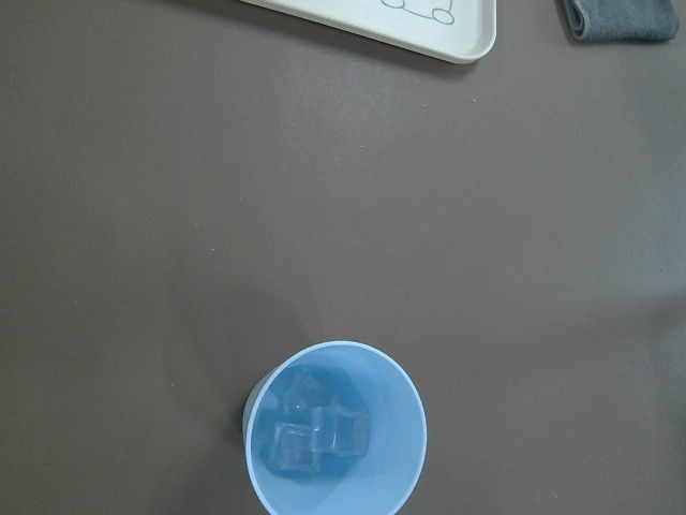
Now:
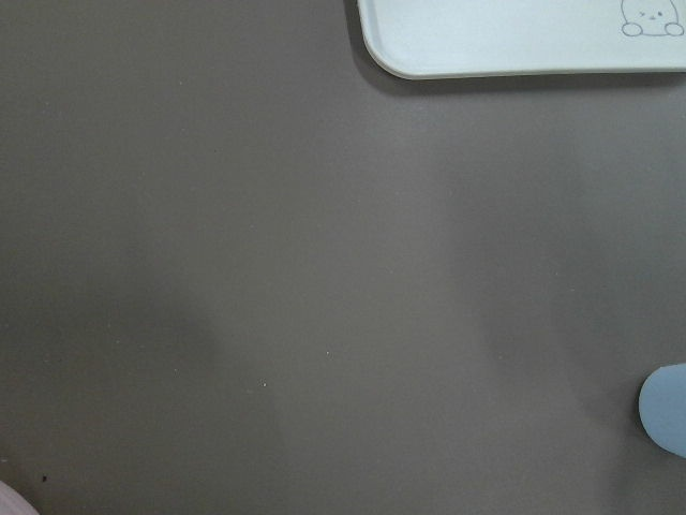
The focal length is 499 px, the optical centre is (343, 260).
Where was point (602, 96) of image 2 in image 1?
[333, 54]
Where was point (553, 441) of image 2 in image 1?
[112, 422]
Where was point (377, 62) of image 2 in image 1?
out of view
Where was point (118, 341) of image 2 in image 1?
out of view
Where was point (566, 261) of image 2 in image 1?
[216, 214]
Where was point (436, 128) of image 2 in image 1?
[100, 20]
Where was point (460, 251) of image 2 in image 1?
[71, 163]
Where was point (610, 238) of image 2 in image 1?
[285, 205]
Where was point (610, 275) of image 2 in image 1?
[269, 245]
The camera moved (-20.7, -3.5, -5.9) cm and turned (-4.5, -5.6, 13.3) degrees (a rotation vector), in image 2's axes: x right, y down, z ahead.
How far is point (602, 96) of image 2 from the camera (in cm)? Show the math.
In image 1: (333, 54)
Lens distortion: small
With the camera's turn undone = (333, 54) rotated by (4.5, 5.6, -13.3) degrees = (328, 10)
Parallax in x = 328 − 602 = -274 px
Pixels from centre = 328 − 343 = -15 px
Depth = (focal length × move right − pixels from centre × move ahead) ÷ parallax = (499 × (-20.7) − (-15) × (-5.9)) ÷ (-274) = (-10329.3 − 88.5) ÷ (-274) = -10417.8 ÷ (-274) = 38.0 cm
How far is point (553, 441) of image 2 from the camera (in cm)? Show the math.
In image 1: (112, 422)
Lens distortion: small
With the camera's turn undone = (112, 422) rotated by (4.5, 5.6, -13.3) degrees = (209, 415)
Parallax in x = 209 − 553 = -344 px
Pixels from centre = 209 − 343 = -134 px
Depth = (focal length × move right − pixels from centre × move ahead) ÷ parallax = (499 × (-20.7) − (-134) × (-5.9)) ÷ (-344) = (-10329.3 − 790.6) ÷ (-344) = -11119.9 ÷ (-344) = 32.3 cm
